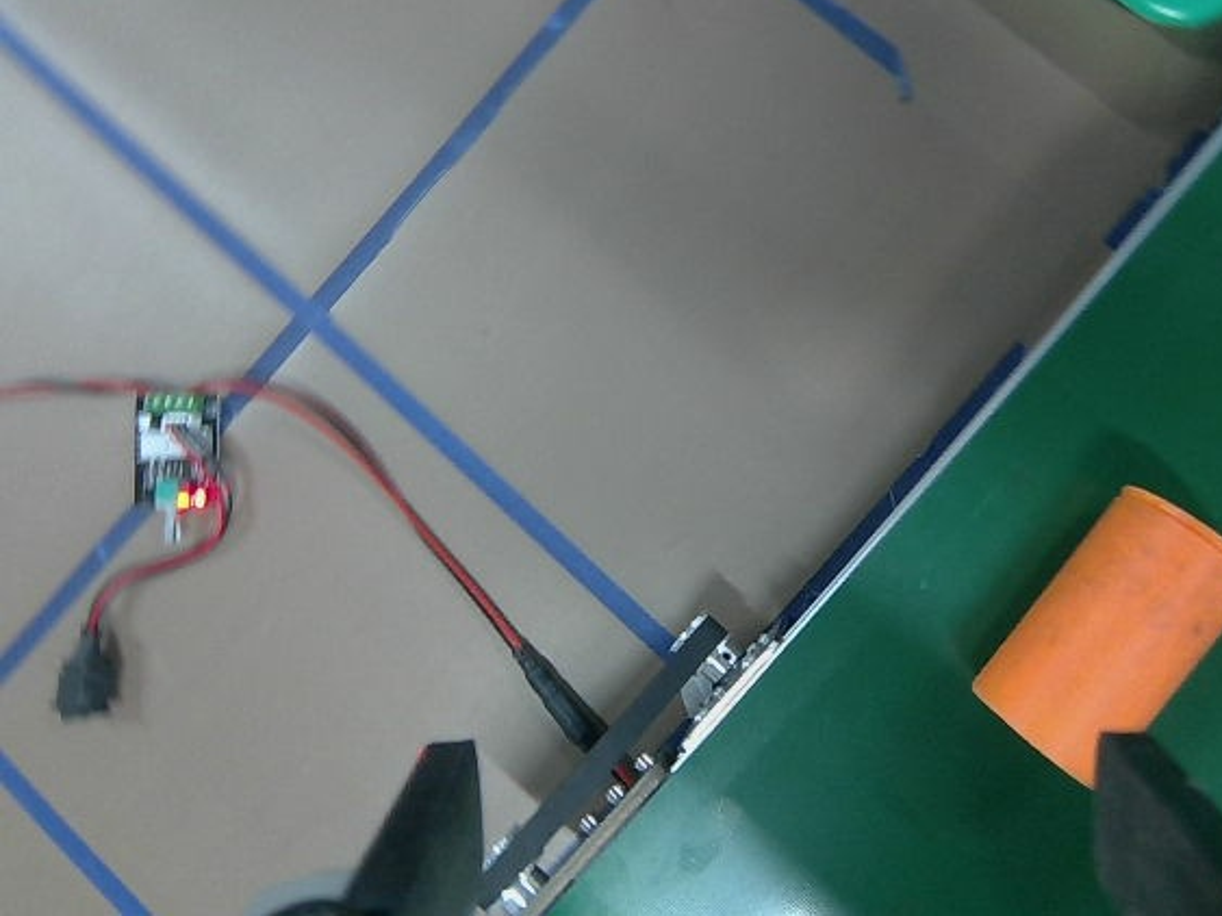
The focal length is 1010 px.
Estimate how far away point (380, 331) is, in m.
0.433
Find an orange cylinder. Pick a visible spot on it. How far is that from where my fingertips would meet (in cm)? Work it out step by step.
Where the fingertips would meet: pixel (778, 760), depth ≈ 16.0 cm
Orange cylinder: pixel (1151, 589), depth ≈ 30.0 cm
Forward = object depth - fingertip depth = 30.0 - 16.0 = 14.0 cm
Right of the fingertips ≈ 12.2 cm
Down from the fingertips ≈ -0.1 cm
Distance = sqrt(forward^2 + right^2 + down^2) = sqrt(14.0^2 + 12.2^2 + (-0.1)^2) = 18.6 cm
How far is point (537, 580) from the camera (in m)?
0.417
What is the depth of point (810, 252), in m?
0.415
